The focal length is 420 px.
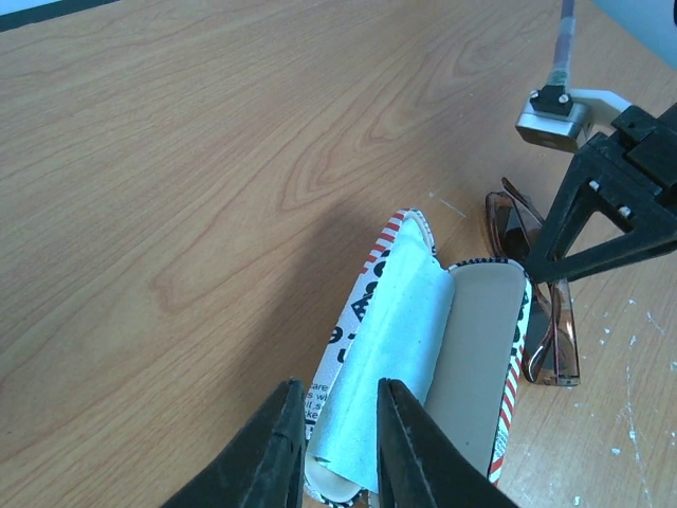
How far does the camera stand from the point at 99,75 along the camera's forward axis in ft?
0.864

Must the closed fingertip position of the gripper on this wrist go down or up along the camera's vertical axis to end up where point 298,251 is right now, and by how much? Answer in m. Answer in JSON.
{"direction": "up", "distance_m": 0.037}

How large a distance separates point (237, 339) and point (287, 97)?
184 mm

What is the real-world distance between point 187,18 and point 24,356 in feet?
0.849

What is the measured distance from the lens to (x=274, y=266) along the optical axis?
0.801ft

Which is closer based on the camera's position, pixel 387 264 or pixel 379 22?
pixel 387 264

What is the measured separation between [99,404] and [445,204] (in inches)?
9.86

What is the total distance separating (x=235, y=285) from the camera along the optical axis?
23.1cm

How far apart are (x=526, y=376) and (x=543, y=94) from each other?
7.24 inches

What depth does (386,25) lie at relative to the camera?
0.389m

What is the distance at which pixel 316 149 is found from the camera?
29.4cm

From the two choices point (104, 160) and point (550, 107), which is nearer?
point (104, 160)

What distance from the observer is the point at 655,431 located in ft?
0.917

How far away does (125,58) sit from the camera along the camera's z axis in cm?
27.6

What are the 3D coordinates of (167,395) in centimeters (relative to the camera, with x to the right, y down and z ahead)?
(-8.0, 6.7, 19.7)

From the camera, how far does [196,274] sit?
0.744 ft

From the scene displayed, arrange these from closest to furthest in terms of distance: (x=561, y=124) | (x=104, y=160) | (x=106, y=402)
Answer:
(x=106, y=402), (x=104, y=160), (x=561, y=124)

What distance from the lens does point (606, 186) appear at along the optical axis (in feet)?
0.726

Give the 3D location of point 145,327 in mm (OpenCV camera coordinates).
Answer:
(-95, 36, 207)

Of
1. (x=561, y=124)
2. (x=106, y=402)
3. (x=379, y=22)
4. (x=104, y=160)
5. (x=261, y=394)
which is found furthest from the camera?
(x=379, y=22)

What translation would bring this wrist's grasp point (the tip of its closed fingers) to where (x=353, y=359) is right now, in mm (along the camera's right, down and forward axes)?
(7, 12, 93)

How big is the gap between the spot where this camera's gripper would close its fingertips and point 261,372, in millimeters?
129

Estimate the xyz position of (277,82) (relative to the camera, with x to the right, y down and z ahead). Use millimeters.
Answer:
(-43, -131, 311)

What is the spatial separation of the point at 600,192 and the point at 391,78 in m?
0.200

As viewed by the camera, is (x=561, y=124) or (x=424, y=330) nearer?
(x=424, y=330)

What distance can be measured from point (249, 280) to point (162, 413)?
0.080 m

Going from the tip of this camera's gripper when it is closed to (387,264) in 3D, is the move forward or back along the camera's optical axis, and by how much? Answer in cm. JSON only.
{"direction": "forward", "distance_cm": 11.8}
